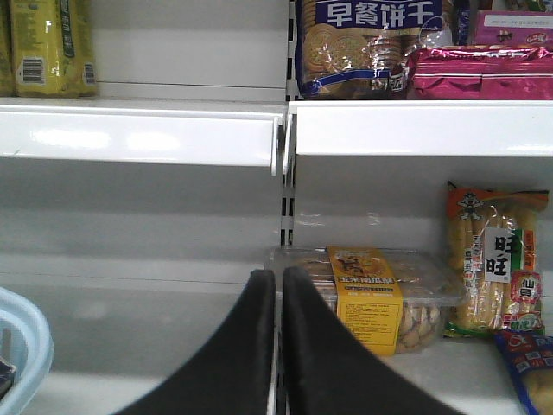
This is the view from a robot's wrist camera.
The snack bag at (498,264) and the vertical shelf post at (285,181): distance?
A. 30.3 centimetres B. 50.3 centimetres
A
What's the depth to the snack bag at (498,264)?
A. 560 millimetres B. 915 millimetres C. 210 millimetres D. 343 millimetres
A
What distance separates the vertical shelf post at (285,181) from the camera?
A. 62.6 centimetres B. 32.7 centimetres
A
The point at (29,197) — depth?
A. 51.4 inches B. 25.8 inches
B
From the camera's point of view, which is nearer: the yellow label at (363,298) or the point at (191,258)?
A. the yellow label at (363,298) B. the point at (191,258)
A
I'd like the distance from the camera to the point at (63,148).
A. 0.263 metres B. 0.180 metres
A
